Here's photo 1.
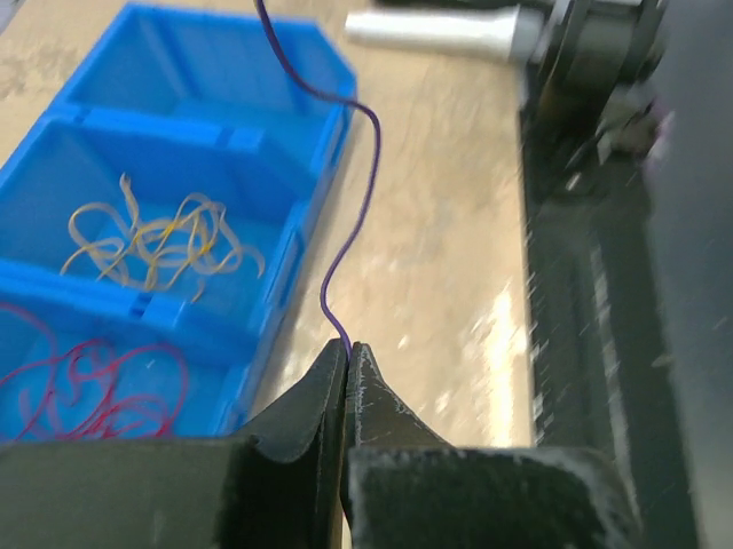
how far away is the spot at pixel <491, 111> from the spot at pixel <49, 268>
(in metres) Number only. 0.473
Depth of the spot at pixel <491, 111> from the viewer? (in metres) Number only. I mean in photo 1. 0.502
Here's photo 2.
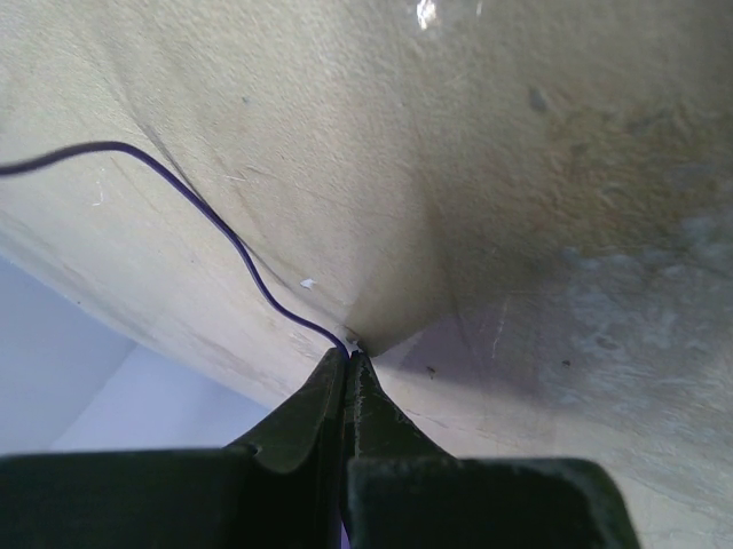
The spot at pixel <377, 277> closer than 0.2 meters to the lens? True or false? true
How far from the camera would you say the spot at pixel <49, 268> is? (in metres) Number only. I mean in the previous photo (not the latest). 0.398
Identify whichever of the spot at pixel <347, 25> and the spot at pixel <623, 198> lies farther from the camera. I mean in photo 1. spot at pixel <347, 25>
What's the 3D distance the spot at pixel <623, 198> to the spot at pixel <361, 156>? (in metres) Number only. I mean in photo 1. 0.269
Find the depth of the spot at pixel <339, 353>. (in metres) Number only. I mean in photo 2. 0.129
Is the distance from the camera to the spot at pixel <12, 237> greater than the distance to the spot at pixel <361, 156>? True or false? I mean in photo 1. false
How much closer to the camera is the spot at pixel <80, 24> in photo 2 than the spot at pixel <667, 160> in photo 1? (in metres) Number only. 0.379
